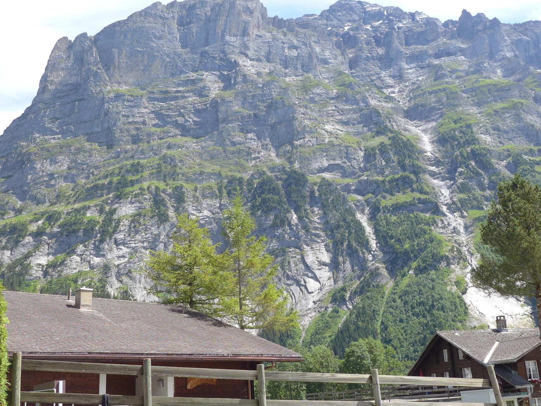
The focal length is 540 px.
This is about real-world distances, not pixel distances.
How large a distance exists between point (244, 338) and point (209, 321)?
2.91 metres

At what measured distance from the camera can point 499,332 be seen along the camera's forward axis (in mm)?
53075

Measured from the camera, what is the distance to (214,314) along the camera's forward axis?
37.8 m

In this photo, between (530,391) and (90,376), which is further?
(530,391)

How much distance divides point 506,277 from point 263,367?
80.3 feet

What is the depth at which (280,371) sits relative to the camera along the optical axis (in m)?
12.8

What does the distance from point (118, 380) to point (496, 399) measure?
13875mm

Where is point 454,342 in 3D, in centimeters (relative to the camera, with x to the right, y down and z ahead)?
(1668, 1268, 4868)

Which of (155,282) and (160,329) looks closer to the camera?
(160,329)

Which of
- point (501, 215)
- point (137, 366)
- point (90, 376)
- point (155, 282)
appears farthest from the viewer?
point (155, 282)

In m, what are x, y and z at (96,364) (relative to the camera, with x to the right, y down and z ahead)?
(-3.60, 3.36, 11.34)

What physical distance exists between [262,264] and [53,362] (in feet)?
101

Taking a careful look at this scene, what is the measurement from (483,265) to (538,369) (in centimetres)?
1772

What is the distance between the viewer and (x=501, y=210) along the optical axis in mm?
32421

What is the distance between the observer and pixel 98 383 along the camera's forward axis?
67.5 feet

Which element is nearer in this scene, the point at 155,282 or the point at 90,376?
the point at 90,376

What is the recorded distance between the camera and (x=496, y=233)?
32101 mm

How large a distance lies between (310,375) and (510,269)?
23.0 meters

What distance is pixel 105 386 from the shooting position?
20.7 metres

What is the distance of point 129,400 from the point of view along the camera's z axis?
11583 millimetres

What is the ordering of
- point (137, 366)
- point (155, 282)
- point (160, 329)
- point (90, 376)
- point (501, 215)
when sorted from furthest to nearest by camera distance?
point (155, 282) → point (501, 215) → point (160, 329) → point (90, 376) → point (137, 366)

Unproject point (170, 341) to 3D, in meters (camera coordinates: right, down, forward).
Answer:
(-4.10, 5.70, 22.38)

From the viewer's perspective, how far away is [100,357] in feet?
61.7
